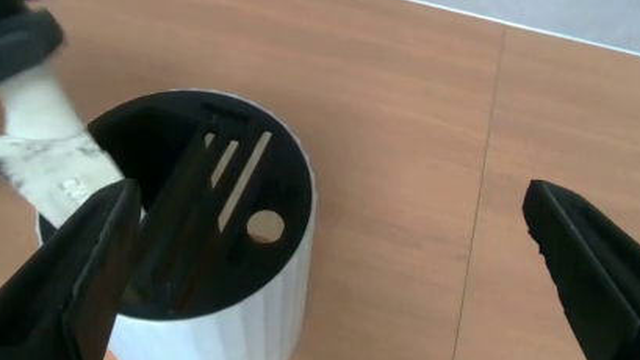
**Question:** what depth is the holder at (197,315) at
**Answer:** 26.2 centimetres

**Question:** Estimate the distance between the camera and the spot at (385,86).
**Answer:** 61.7 centimetres

**Question:** please estimate depth for the spot at (338,307)
**Answer:** 46.1 centimetres

